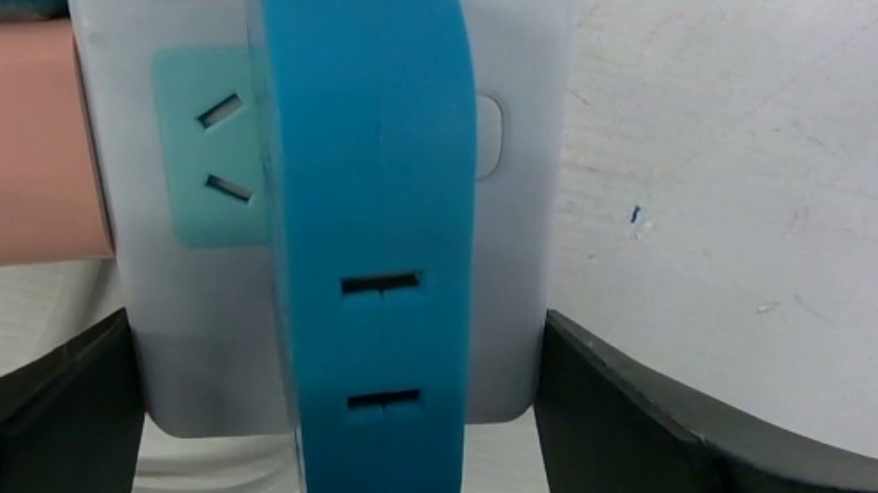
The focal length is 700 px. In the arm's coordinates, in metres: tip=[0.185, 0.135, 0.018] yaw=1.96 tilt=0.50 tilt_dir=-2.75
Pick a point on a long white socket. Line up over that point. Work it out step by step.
Long white socket: pixel (531, 22)
Where the gripper would land: (343, 303)
Gap right in the picture ~ 0.030 m
Gap up in the picture ~ 0.065 m
Picture right, in the arm's axes = (cos(yaw), sin(yaw)) = (cos(1.96), sin(1.96)) = (-0.379, 0.925)
Picture up, in the arm's axes = (-sin(yaw), cos(yaw)) = (-0.925, -0.379)
Move = gap right * picture right + gap up * picture up = 0.030 * (-0.379, 0.925) + 0.065 * (-0.925, -0.379) = (-0.071, 0.003) m
New position = tip + move = (0.185, 0.135) + (-0.071, 0.003) = (0.114, 0.138) m
Length of the move = sqrt((-0.071)**2 + 0.003**2) = 0.071 m
Already lined up (within 0.02 m)? 0.071 >= 0.02, so no
